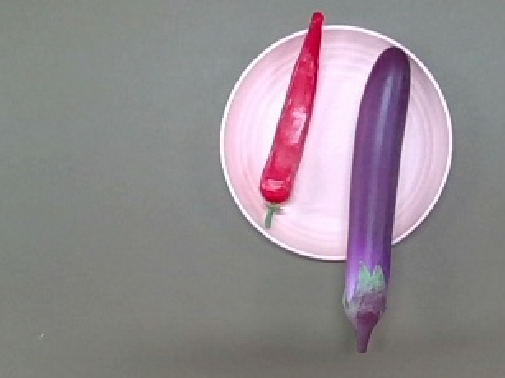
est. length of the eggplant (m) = 0.243
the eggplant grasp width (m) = 0.036
